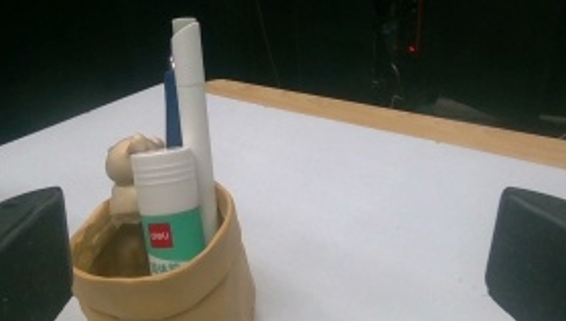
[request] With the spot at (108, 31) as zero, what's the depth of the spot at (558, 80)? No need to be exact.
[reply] 45 cm
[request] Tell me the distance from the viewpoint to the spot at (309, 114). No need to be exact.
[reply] 53 cm
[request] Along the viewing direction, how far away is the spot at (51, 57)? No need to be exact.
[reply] 100 cm
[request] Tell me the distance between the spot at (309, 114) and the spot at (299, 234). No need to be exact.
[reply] 26 cm
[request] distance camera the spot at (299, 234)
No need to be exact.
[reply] 30 cm
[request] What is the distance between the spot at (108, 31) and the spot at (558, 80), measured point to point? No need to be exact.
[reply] 145 cm
